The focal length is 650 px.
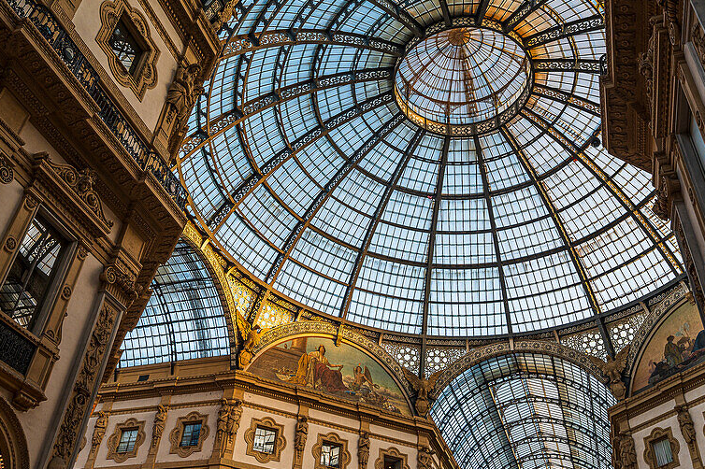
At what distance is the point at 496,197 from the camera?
4322cm

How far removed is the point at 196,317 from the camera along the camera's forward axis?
1486 inches

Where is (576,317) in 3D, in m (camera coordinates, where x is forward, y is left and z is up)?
(41.84, -14.65, -5.41)

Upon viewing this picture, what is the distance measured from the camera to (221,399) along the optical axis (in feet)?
111

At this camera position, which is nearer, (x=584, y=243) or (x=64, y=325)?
(x=64, y=325)

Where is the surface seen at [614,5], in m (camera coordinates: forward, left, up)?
(15.39, -6.31, 5.52)

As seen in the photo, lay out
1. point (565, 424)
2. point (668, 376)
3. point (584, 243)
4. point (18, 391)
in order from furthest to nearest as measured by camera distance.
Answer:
point (565, 424)
point (584, 243)
point (668, 376)
point (18, 391)

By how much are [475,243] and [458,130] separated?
784 centimetres

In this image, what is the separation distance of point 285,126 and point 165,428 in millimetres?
18234

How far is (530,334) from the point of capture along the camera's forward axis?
42.7 metres

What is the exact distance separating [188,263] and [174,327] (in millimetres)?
4151

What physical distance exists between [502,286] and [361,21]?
19.7 metres

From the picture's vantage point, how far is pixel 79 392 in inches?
600

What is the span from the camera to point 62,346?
14.9m

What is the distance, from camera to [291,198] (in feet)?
134

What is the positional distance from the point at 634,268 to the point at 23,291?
3515 centimetres

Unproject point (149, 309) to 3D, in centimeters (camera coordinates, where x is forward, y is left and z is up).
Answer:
(3832, 1179, -438)

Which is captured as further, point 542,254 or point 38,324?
point 542,254

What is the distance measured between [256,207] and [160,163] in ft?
68.7

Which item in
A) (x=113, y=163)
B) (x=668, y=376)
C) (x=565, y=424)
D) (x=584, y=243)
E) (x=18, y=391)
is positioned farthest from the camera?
(x=565, y=424)

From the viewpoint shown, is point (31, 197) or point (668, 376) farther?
point (668, 376)

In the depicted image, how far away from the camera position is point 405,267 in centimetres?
4375

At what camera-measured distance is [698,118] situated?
12734 millimetres
